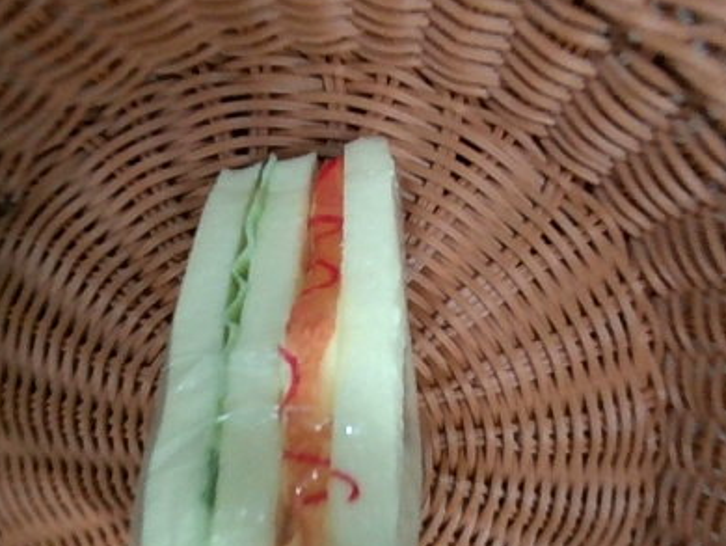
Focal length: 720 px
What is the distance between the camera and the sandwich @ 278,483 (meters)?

0.130

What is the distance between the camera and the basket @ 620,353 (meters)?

0.206

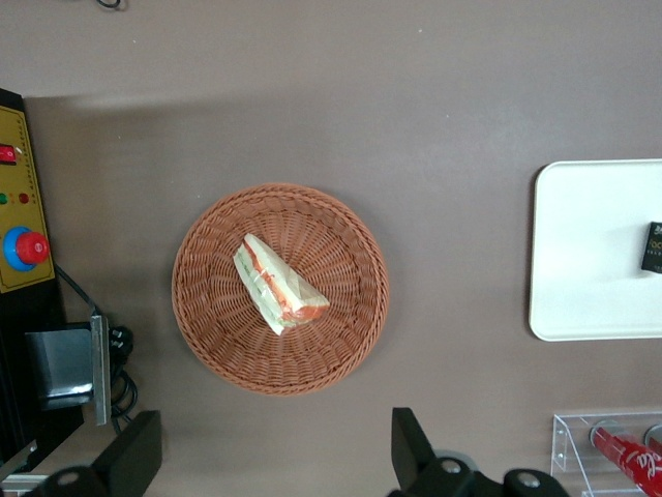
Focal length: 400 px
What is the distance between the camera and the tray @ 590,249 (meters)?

0.588

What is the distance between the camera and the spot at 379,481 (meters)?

0.642

